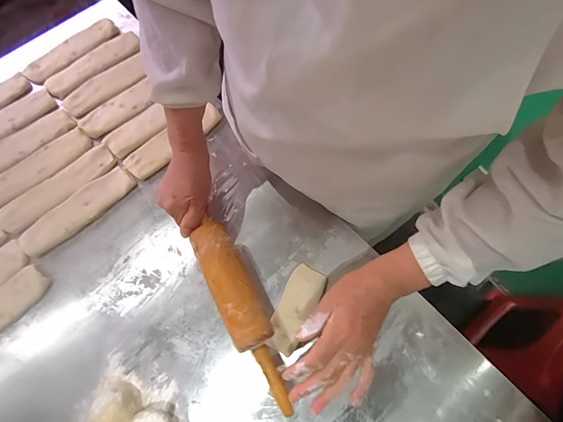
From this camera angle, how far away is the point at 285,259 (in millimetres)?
544

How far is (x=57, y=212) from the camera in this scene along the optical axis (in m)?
0.541

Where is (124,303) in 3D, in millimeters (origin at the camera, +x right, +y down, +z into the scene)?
(-237, 140, 504)

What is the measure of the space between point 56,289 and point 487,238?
58.0 cm

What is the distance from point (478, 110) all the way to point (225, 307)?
33.7 centimetres

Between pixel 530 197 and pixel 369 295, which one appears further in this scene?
pixel 369 295

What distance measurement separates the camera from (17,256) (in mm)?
520

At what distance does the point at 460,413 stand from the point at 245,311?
341 millimetres

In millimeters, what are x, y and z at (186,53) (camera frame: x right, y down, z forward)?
(-107, -176, 383)

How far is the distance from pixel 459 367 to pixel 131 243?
1.727 ft

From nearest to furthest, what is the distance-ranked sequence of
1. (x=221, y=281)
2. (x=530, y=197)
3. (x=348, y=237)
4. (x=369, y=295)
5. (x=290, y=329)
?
(x=530, y=197), (x=369, y=295), (x=221, y=281), (x=290, y=329), (x=348, y=237)

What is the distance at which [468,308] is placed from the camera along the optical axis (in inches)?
44.70

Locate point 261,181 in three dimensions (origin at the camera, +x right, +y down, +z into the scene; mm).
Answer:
(-35, -49, 579)

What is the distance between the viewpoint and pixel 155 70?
0.410 m

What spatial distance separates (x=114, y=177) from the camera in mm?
564

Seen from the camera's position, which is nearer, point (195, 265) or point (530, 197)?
point (530, 197)

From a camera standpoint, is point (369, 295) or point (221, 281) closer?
point (369, 295)

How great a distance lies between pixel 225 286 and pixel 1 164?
45.7 cm

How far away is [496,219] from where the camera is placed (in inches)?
12.71

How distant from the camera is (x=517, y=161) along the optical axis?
1.048 feet

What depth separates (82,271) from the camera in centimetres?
51.9

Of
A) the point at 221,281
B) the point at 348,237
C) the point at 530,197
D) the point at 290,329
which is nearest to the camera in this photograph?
the point at 530,197

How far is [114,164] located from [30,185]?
0.136 m
